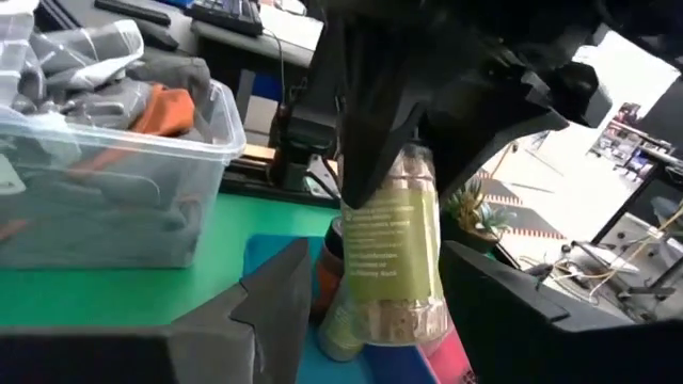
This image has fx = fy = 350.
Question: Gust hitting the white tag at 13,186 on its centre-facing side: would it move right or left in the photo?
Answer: Left

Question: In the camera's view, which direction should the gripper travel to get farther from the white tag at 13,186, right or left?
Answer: Right

